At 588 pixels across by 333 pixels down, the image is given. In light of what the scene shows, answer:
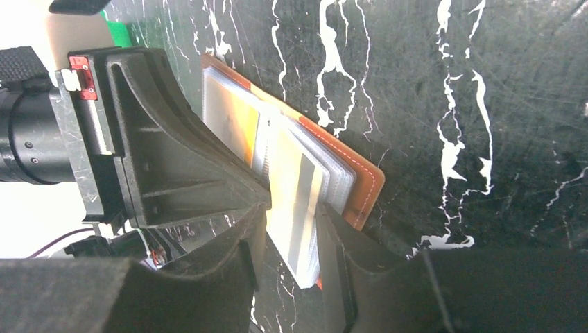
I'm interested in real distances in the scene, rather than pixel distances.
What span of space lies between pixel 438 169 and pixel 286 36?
0.332 feet

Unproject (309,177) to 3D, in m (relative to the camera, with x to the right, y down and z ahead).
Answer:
(0.008, 0.004, 0.154)

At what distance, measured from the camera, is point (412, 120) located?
0.122 m

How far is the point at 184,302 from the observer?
0.049 metres

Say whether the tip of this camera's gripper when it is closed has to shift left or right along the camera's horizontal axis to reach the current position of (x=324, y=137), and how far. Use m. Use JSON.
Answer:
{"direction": "right", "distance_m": 0.023}

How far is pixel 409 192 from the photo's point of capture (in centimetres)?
13.3

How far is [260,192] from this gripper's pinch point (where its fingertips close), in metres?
0.044

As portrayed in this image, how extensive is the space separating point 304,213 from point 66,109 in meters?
0.128

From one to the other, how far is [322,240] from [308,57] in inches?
3.52

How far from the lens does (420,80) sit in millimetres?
114

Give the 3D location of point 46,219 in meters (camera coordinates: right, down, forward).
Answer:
(-0.612, 0.123, 0.732)

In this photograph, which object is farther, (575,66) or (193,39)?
(193,39)

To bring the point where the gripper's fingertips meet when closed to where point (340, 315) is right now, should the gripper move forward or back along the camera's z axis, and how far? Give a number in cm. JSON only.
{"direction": "back", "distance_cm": 6.2}

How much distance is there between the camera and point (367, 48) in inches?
4.97

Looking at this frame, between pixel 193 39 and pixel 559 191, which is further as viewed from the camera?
pixel 193 39

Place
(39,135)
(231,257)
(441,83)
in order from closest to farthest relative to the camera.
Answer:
1. (231,257)
2. (441,83)
3. (39,135)

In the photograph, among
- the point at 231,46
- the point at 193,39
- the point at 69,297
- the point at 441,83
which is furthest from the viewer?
the point at 193,39

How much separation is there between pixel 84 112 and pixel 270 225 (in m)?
0.124

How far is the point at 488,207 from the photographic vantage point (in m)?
0.110

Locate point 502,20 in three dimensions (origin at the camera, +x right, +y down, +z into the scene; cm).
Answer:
(6.3, -4.5, 9.0)

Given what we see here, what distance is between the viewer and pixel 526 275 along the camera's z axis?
0.032 metres

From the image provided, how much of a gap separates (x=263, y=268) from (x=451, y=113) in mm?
206

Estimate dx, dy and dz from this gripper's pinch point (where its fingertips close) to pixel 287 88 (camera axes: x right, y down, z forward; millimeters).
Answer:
(4, -63, 20)

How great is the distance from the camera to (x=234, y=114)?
19.8 centimetres

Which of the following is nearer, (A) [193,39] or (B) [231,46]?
(B) [231,46]

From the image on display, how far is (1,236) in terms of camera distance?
2.239 feet

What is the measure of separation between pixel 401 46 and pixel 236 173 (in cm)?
11.3
